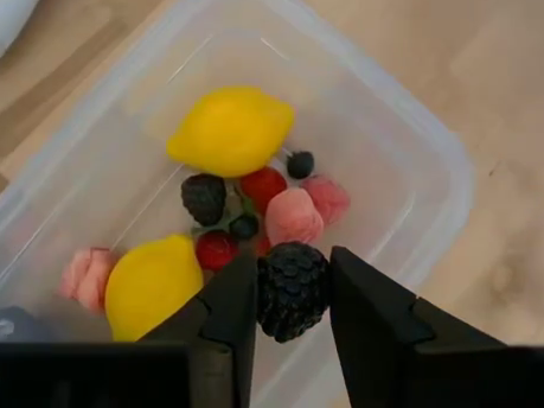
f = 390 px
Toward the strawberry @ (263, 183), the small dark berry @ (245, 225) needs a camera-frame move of 0.01 metres right, 0.02 metres up and 0.00 metres back.
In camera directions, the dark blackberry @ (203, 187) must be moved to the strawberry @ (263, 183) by 0.03 metres right, 0.00 metres up and 0.00 metres forward.
